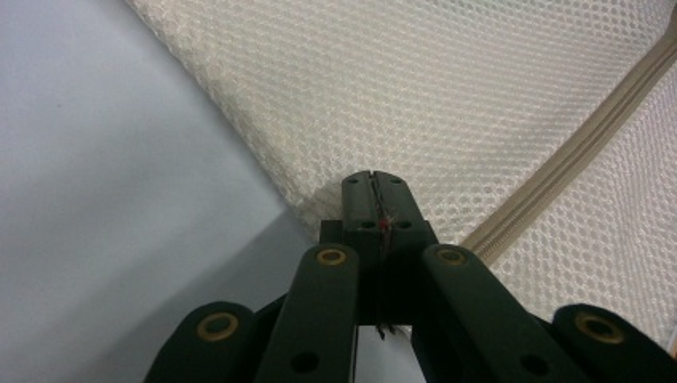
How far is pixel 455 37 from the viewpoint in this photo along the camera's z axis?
14.6 cm

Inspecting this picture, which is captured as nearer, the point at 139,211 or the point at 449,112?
the point at 139,211

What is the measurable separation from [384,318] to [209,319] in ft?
0.126

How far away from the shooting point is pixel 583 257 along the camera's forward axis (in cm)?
12.0

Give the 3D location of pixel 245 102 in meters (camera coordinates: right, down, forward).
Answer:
(-0.030, -0.028, 0.110)

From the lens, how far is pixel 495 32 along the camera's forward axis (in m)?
0.155

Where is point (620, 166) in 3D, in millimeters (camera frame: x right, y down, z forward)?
(122, -11, 149)

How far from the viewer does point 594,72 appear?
0.164 m

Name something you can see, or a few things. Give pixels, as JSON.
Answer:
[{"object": "mesh", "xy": [446, 88]}]

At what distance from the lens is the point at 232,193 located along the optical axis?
104 millimetres

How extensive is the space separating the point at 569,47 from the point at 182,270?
0.192 metres

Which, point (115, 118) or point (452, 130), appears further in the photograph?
point (452, 130)

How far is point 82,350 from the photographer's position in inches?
3.30

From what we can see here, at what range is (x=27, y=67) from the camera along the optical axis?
98 millimetres

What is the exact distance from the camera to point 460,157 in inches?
5.08

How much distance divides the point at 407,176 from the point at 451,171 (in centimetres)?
2.3

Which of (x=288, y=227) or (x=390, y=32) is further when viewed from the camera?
(x=390, y=32)

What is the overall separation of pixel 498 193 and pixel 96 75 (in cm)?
13.1
